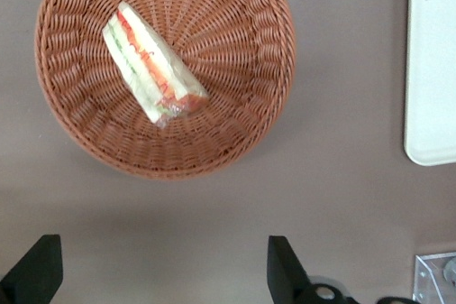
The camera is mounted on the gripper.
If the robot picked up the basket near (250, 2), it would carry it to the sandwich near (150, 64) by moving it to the left in the frame.
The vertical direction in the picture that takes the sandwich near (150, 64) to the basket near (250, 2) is up.
